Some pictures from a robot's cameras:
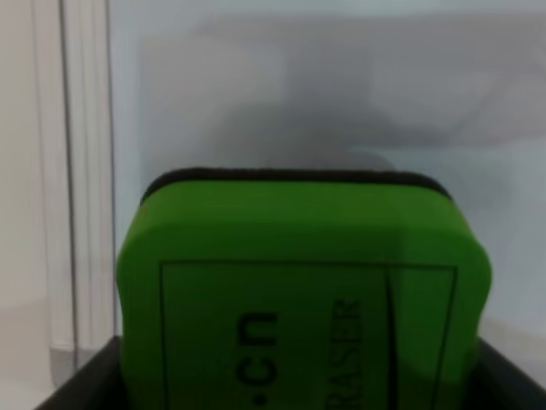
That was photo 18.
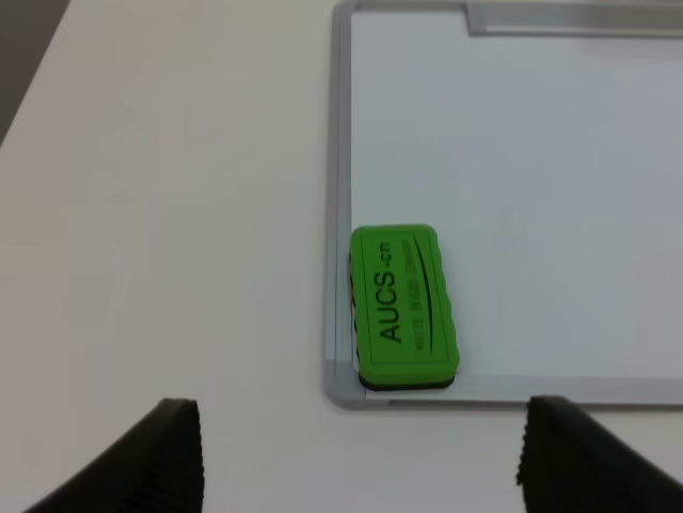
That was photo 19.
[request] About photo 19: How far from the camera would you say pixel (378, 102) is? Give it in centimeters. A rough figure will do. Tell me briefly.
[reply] Close to 54cm.
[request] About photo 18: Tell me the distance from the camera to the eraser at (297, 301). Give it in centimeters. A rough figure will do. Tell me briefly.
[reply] Approximately 9cm.
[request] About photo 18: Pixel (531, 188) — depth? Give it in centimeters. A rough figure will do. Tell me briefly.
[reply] Looks like 16cm.
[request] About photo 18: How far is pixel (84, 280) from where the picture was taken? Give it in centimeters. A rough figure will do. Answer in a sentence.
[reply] It's 18cm away.
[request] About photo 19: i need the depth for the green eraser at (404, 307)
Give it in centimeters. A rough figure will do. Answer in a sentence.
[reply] Its depth is about 40cm.
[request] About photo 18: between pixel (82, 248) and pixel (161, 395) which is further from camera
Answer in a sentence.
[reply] Pixel (82, 248) lies farther out.
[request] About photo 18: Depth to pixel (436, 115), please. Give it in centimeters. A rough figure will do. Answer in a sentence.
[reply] I'd estimate 16cm.
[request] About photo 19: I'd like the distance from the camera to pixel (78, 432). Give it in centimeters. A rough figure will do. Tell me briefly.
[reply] 38cm from the camera.
